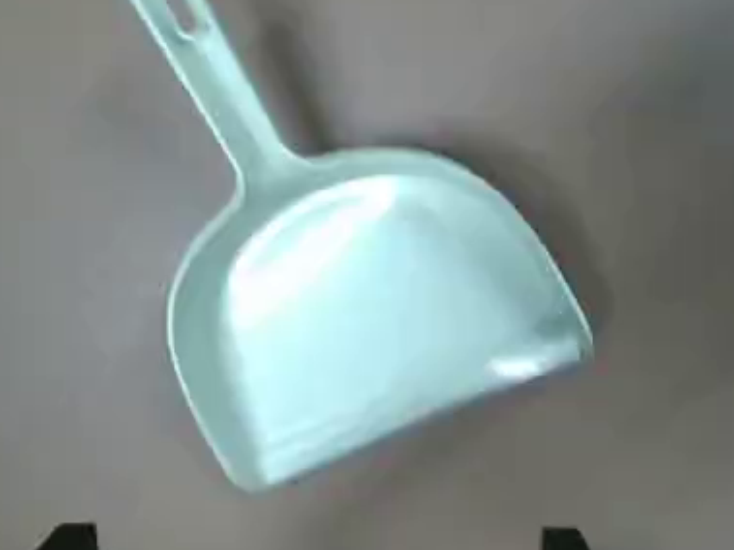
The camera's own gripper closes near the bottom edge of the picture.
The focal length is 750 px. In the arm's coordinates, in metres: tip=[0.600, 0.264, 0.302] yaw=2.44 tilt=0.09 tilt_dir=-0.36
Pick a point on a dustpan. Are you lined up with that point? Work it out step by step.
Dustpan: at (361, 303)
Spot straight below the gripper: (401, 298)
Offset right in the picture ≈ -0.024 m
Offset up in the picture ≈ -0.004 m
Picture right, in the arm's axes = (cos(yaw), sin(yaw)) = (cos(2.44), sin(2.44)) = (-0.764, 0.645)
Picture up, in the arm's axes = (-sin(yaw), cos(yaw)) = (-0.645, -0.764)
Move = offset right · picture right + offset up · picture up = -0.024 · (-0.764, 0.645) + (-0.004) · (-0.645, -0.764) = (0.021, -0.012) m
Goal = tip + move = (0.600, 0.264) + (0.021, -0.012) = (0.621, 0.252) m
Length of the move = √(0.021² + (-0.012)²) = 0.024 m
Lined up (within 0.02 m)? 0.024 ≥ 0.02, so no
